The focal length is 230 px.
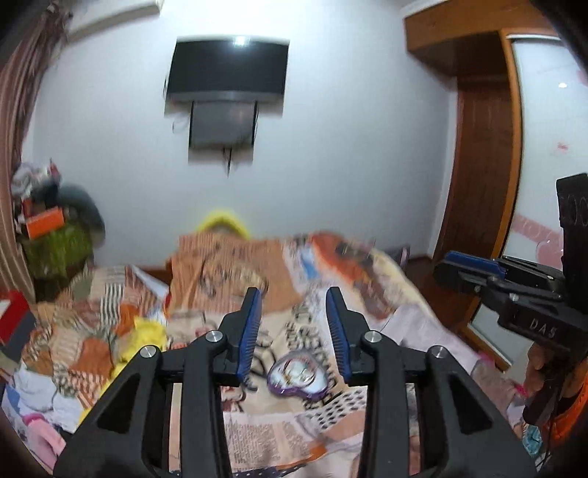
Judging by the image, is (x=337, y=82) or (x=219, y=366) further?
(x=337, y=82)

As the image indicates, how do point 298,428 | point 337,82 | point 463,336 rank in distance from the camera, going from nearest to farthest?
point 298,428 → point 463,336 → point 337,82

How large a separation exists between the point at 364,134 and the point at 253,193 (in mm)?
929

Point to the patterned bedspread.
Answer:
[257, 433]

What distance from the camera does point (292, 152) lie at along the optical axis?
56.15 inches

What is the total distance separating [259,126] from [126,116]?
3.019 feet

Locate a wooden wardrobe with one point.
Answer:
(481,147)

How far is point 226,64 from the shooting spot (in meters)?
1.024

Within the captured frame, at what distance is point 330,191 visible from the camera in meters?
1.608

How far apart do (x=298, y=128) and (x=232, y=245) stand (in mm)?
998

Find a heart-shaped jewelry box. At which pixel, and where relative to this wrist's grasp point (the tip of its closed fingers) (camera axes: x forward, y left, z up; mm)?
(299, 378), offset (194, -8, -201)

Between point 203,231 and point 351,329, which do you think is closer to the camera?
point 351,329

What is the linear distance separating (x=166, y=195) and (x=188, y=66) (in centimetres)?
85.0

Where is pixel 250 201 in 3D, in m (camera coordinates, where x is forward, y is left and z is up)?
(1.470, 0.294, 0.234)

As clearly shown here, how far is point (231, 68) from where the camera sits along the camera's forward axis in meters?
1.047

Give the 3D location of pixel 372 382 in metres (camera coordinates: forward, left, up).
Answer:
(0.058, -0.025, -0.046)

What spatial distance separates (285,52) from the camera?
3.568ft

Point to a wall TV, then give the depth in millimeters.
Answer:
(228, 70), 1045 millimeters

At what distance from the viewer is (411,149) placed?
5.498 ft

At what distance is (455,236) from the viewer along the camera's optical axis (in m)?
1.808

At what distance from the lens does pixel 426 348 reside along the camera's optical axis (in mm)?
391
